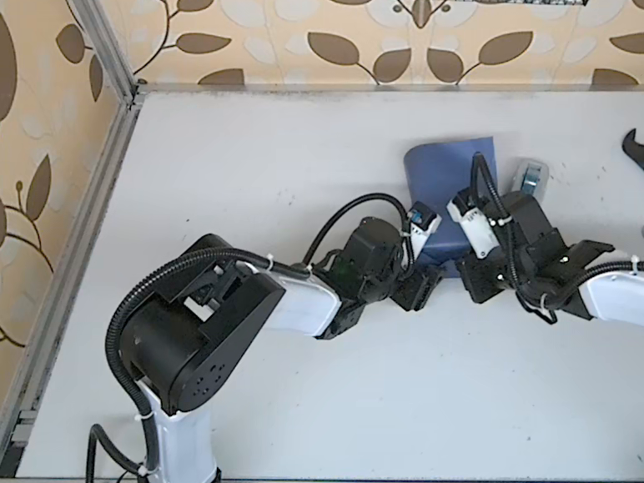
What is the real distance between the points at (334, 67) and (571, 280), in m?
0.72
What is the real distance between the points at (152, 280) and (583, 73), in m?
0.99
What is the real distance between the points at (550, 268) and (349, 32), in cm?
64.9
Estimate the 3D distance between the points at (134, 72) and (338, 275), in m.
0.73
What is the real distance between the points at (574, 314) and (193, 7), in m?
0.84
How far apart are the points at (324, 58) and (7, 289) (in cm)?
65.9
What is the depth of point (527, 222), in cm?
71.5
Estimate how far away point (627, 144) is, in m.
1.13
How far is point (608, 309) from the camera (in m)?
0.62
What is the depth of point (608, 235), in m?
1.02
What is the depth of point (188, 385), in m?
0.48
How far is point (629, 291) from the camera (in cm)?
59.0
